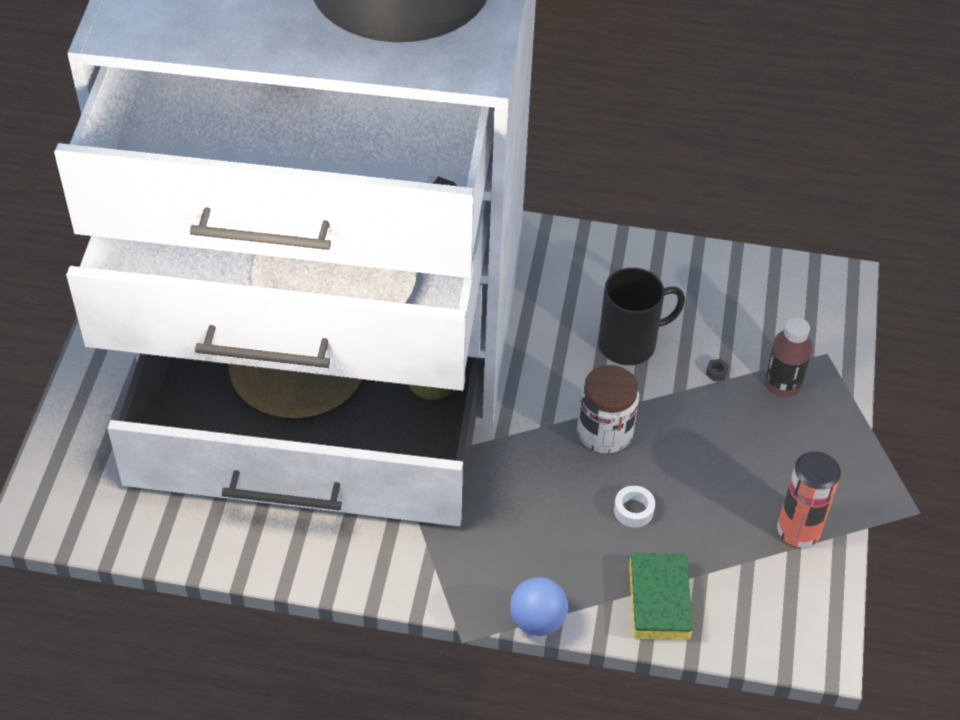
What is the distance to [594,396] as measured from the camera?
203.7cm

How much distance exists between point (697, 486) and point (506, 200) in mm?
464

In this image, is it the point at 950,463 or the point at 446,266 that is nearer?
the point at 446,266

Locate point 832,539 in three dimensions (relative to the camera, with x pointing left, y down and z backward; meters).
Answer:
(-0.427, 0.218, -2.036)

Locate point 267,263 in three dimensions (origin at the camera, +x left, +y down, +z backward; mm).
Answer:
(238, -108, -1885)

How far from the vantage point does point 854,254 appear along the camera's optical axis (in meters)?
3.581

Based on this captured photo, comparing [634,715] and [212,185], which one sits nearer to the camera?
[212,185]

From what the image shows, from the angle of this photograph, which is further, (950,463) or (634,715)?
(950,463)

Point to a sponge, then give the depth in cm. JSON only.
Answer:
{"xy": [660, 596], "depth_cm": 195.2}

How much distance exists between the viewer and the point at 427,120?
186.1 cm

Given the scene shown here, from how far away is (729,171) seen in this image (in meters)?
3.727

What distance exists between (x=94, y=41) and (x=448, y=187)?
16.21 inches

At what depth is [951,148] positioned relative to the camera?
12.428ft

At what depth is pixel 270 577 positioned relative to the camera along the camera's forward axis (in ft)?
6.516

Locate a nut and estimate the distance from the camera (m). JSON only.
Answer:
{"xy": [715, 374], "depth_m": 2.172}

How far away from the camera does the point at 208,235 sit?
1.667 meters

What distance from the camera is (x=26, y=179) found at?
366.5 cm

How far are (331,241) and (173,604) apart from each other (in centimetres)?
148.4

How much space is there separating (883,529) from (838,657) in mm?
1263
